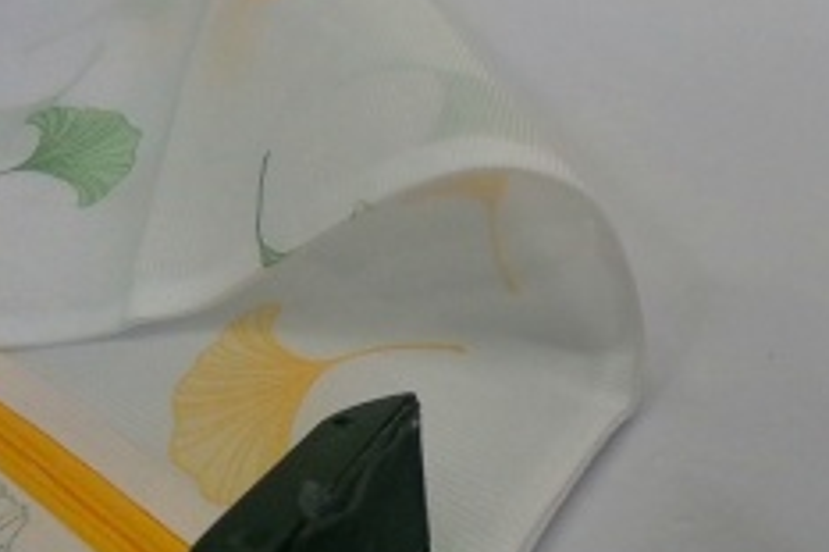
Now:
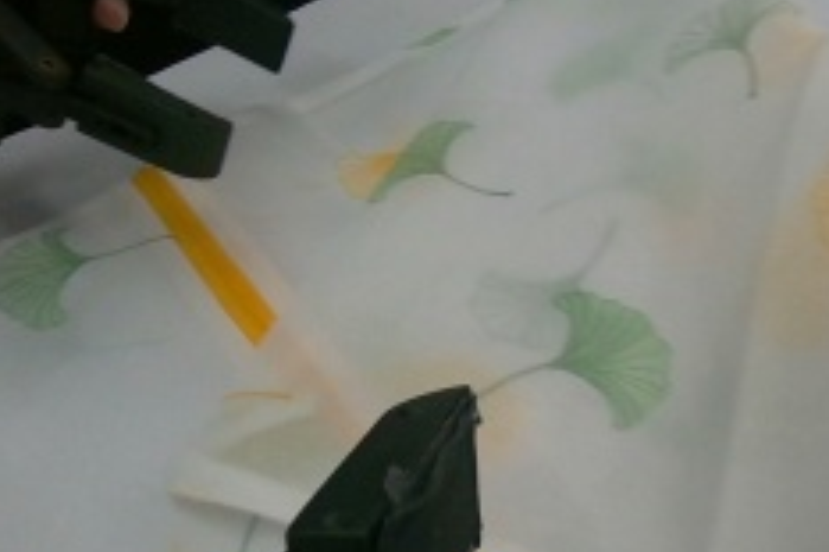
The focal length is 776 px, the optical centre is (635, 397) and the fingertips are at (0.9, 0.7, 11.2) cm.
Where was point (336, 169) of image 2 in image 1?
out of view
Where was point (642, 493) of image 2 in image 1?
[95, 248]
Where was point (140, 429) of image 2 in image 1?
out of view
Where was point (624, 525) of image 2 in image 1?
[74, 277]
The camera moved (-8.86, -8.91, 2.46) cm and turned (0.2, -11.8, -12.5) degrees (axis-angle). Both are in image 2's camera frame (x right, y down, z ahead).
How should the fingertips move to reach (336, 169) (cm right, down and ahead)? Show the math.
Same point in image 1: out of view, so can't triangulate
Estimated depth ~ 30.4 cm
Right of the camera = (x - centre x) * depth / focal length = (336 - 635) * 30.4 / 776 = -11.7 cm
Down from the camera = (y - centre y) * depth / focal length = (169 - 397) * 30.4 / 776 = -8.9 cm
Offset = (right, down, depth) - fingertips = (-11.7, -8.9, 30.4) - (0.9, 0.7, 11.2) = (-12.6, -9.6, 19.2) cm
Would the fingertips close on that exact spot? no
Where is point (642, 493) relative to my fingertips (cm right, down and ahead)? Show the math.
Same point in image 1: (95, 248)
Lens distortion: small
Without the rotation = (95, 248) rotated by (-0.2, 11.8, 12.5) degrees = (342, 181)
Shift in y = 181 - 493 = -312 px
Pixels from centre = 181 - 397 = -216 px
Depth = (focal length * move down - pixels from centre * move ahead) / shift = (776 * (-8.91) - (-216) * 2.46) / (-312) = (-6914.16 - (-531.36)) / (-312) = -6382.8 / (-312) = 20.5 cm
Right of the camera = (x - centre x) * depth / focal length = (642 - 635) * 20.5 / 776 = 0.2 cm
Down from the camera = (y - centre y) * depth / focal length = (493 - 397) * 20.5 / 776 = 2.5 cm
Offset = (right, down, depth) - fingertips = (0.2, 2.5, 20.5) - (0.9, 0.7, 11.2) = (-0.7, 1.8, 9.3) cm
Would the fingertips close on that exact spot? no
